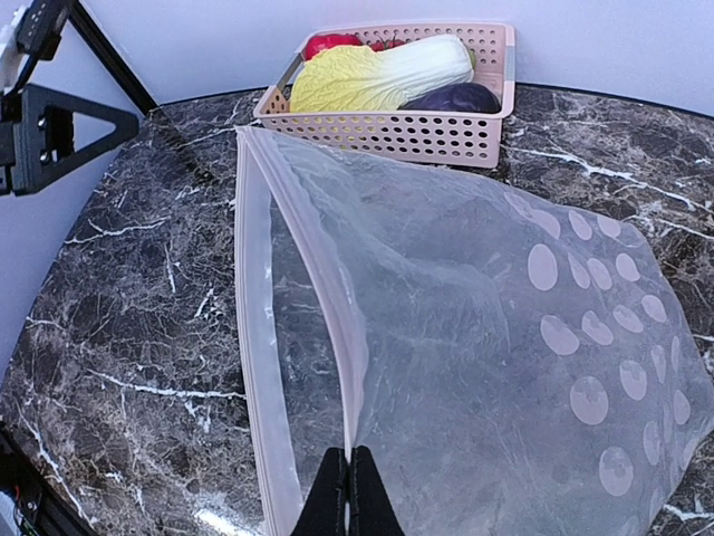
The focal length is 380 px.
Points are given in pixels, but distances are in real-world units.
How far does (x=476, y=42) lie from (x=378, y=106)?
189 mm

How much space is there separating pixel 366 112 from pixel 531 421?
0.326m

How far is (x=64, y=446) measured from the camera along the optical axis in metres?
0.374

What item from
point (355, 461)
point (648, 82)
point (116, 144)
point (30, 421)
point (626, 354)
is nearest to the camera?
point (355, 461)

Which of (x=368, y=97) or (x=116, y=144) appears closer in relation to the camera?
(x=116, y=144)

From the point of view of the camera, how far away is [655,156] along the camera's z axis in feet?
1.112

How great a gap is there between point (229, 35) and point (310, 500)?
26.72 inches

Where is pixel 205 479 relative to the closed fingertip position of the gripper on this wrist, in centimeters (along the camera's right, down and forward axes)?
(-13.6, 15.1, 22.0)

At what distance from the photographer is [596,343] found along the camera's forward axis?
267 millimetres

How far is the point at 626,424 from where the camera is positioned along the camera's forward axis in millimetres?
221

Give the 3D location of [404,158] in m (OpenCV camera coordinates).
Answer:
(0.066, -0.126, 0.422)

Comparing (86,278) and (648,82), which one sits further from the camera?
(86,278)

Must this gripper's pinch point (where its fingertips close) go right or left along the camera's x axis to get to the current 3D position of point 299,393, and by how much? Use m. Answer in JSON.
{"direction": "left", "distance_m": 0.042}

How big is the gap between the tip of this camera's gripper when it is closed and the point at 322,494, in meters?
0.025

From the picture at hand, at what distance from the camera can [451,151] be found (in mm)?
385

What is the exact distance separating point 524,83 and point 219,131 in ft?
1.568

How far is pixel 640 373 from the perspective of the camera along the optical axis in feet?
0.765

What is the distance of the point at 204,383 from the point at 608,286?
1.312ft

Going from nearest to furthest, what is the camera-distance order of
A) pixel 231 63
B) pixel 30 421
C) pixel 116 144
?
pixel 116 144 → pixel 30 421 → pixel 231 63

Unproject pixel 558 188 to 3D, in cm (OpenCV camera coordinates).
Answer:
(22.6, -8.6, 35.9)

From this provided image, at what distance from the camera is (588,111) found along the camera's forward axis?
0.396 metres

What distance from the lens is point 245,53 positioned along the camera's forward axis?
574mm

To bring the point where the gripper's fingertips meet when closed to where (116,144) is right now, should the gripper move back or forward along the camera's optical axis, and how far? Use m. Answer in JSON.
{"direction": "forward", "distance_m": 0.112}

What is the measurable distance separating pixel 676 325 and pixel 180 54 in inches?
32.96

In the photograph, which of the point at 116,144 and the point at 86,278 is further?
the point at 86,278

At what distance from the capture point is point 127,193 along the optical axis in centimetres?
58.0

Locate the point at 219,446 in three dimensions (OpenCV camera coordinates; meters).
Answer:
(-0.123, 0.171, 0.328)
